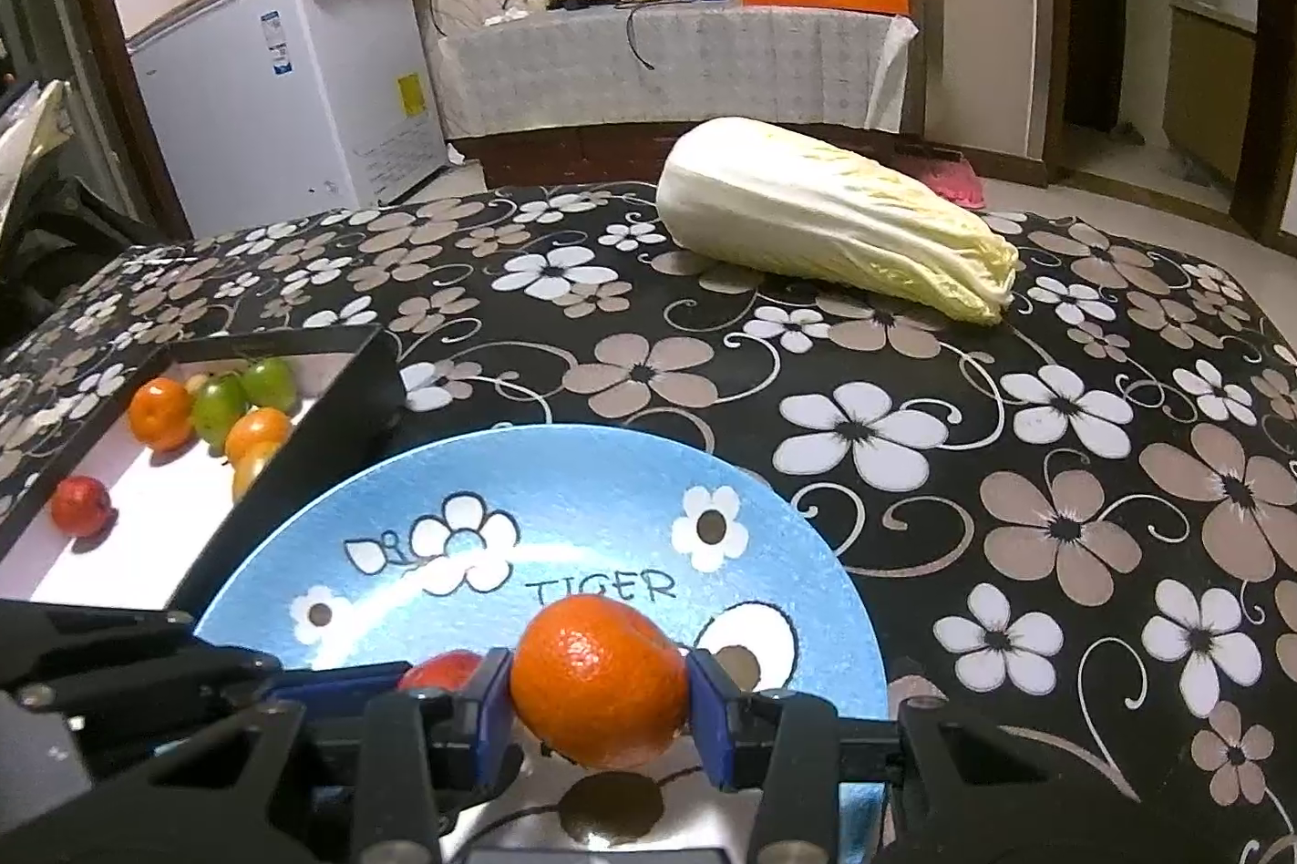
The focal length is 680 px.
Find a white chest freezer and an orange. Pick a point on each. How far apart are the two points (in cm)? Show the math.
White chest freezer: at (289, 93), depth ≈ 149.4 cm
Orange: at (597, 681), depth ≈ 12.1 cm
Gap in the image plane ≈ 144.0 cm
Depth gap = 149.4 - 12.1 = 137.3 cm
Distance = √(gap in the image plane² + depth gap²) = √(144.0² + 137.3²) = 199.0 cm
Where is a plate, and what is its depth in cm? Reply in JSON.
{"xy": [446, 545], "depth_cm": 23.5}
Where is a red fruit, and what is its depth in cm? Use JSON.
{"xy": [81, 509], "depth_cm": 26.7}
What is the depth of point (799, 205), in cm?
31.0
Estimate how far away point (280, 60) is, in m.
1.42
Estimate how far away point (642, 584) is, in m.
0.21
